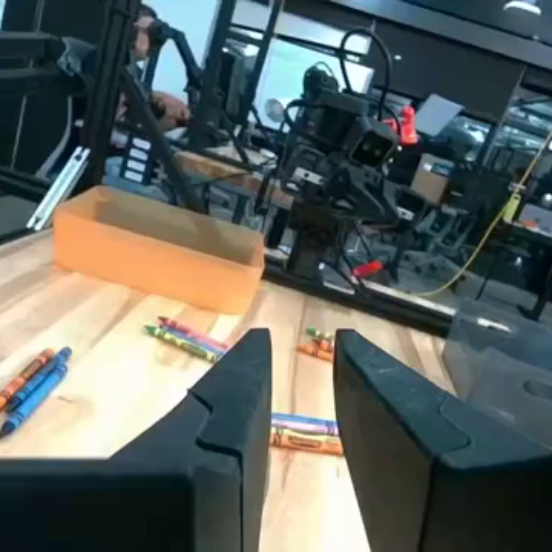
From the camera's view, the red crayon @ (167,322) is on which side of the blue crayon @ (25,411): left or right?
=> right
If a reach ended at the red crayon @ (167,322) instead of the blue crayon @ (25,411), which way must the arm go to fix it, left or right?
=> left
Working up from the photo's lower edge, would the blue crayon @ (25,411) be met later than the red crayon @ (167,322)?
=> no
